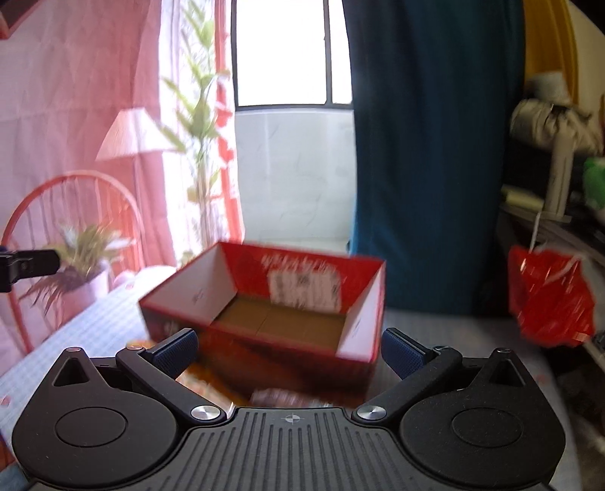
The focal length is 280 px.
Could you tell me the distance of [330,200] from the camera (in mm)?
2078

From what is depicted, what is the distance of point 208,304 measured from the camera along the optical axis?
47.8cm

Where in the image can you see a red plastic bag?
(548, 298)

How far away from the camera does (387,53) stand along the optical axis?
13.93 inches

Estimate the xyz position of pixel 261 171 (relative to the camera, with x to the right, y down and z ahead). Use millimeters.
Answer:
(-195, -677, 1987)

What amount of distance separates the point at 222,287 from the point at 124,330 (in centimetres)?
21.7

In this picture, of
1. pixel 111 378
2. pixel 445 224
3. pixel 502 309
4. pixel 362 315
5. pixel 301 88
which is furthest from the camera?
pixel 301 88

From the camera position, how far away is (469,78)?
297 millimetres

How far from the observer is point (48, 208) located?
0.411 meters

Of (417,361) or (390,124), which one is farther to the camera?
(390,124)

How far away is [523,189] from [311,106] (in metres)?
1.766

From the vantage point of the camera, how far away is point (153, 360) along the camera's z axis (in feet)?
0.289

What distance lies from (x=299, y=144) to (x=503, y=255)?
172.0 cm

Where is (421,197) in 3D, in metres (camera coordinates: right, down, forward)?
(0.227, -0.114, 0.437)

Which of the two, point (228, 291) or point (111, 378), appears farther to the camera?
point (228, 291)

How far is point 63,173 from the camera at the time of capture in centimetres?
42.6

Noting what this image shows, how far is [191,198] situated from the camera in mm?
861

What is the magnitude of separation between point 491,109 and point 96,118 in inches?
30.26
